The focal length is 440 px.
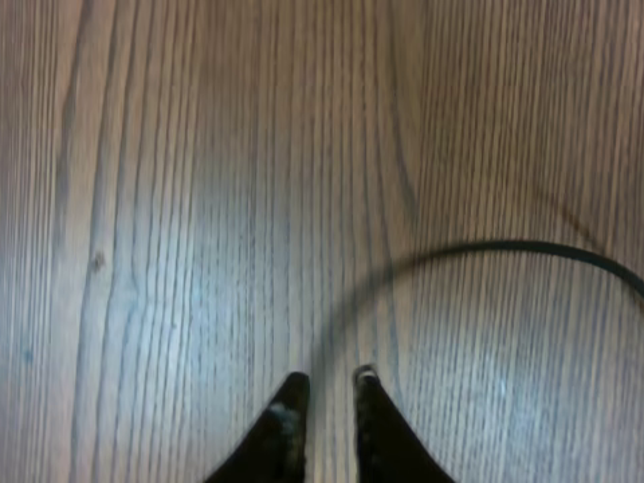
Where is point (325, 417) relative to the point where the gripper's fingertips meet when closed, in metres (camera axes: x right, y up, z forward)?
(0.000, -0.060, 0.135)

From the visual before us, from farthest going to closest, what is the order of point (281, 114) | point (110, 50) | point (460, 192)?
point (110, 50)
point (281, 114)
point (460, 192)

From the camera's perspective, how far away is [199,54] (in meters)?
0.24

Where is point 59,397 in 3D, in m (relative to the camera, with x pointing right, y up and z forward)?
(-0.161, -0.096, 0.270)

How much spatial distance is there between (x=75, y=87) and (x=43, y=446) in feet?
0.72

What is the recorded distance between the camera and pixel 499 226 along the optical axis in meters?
0.21

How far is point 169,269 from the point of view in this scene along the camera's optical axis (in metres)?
0.25

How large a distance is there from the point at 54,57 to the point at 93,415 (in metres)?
0.22

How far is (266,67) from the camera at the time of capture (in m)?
0.23

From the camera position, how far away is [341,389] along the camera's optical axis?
8.99 inches

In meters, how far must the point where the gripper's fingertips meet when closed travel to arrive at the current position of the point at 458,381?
0.14

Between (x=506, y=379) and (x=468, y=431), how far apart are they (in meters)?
0.03

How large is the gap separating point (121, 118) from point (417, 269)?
189 mm

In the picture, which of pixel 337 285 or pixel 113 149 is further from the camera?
pixel 113 149

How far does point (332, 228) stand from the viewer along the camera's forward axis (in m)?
0.23

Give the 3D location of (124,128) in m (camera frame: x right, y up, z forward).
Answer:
(-0.114, 0.066, 0.255)

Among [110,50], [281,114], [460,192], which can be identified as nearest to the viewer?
[460,192]

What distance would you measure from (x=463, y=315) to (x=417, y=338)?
0.03m

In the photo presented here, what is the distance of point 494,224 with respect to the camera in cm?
20.9

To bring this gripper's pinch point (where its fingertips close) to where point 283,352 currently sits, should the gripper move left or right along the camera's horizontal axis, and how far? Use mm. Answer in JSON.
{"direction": "left", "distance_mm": 22}

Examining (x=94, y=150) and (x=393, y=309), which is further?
(x=94, y=150)

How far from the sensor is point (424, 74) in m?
0.21

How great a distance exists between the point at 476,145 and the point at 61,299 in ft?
0.83

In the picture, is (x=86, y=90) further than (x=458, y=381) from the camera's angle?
Yes

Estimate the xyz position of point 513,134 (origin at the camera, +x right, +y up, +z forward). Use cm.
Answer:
(9.2, 5.1, 20.7)

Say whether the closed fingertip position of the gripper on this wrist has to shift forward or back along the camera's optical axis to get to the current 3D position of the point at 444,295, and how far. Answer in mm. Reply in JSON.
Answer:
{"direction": "forward", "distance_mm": 120}

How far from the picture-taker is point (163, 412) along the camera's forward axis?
253 millimetres
